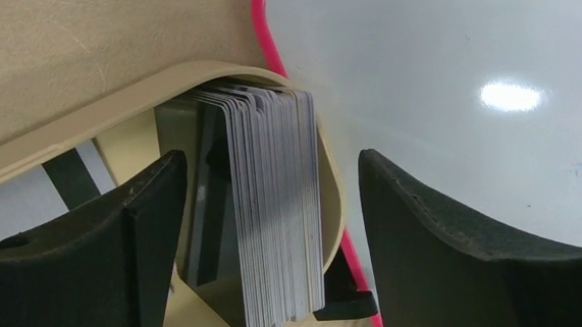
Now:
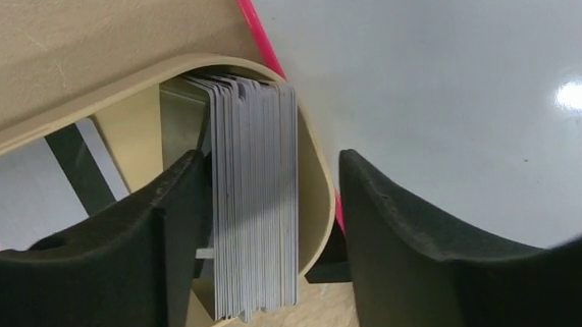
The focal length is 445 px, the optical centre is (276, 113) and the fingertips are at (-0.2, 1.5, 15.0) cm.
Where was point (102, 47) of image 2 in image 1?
[144, 54]
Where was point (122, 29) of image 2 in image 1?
[167, 37]
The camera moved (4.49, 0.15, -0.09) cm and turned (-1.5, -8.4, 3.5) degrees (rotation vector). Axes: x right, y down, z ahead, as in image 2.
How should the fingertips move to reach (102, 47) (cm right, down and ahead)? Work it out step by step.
Same point in image 1: (144, 54)
Lens distortion: small
With the camera's turn undone = (144, 54) rotated by (1.5, 8.4, -3.5) degrees = (209, 50)
Parallax in x = 209 - 102 = 107 px
Pixels from centre = 209 - 276 = -67 px
Depth = (focal length * move right - pixels from centre * move ahead) / parallax = (445 * 4.49 - (-67) * (-0.09)) / 107 = (1998.05 - 6.03) / 107 = 1992.02 / 107 = 18.6 cm
Right of the camera = (x - centre x) * depth / focal length = (102 - 276) * 18.6 / 445 = -7.3 cm
Down from the camera = (y - centre y) * depth / focal length = (47 - 113) * 18.6 / 445 = -2.8 cm
Offset = (right, down, depth) - fingertips = (-7.3, -2.8, 18.6) - (-0.2, 1.5, 15.0) = (-7.1, -4.3, 3.6) cm
Is that point where the fingertips would close? no
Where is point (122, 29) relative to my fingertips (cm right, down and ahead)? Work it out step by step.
Same point in image 1: (167, 37)
Lens distortion: small
With the camera's turn undone = (167, 37) rotated by (1.5, 8.4, -3.5) degrees = (229, 32)
Parallax in x = 229 - 122 = 107 px
Pixels from centre = 229 - 276 = -47 px
Depth = (focal length * move right - pixels from centre * move ahead) / parallax = (445 * 4.49 - (-47) * (-0.09)) / 107 = (1998.05 - 4.23) / 107 = 1993.82 / 107 = 18.6 cm
Right of the camera = (x - centre x) * depth / focal length = (122 - 276) * 18.6 / 445 = -6.4 cm
Down from the camera = (y - centre y) * depth / focal length = (29 - 113) * 18.6 / 445 = -3.5 cm
Offset = (right, down, depth) - fingertips = (-6.4, -3.5, 18.6) - (-0.2, 1.5, 15.0) = (-6.2, -5.0, 3.6) cm
Is that point where the fingertips would close? no
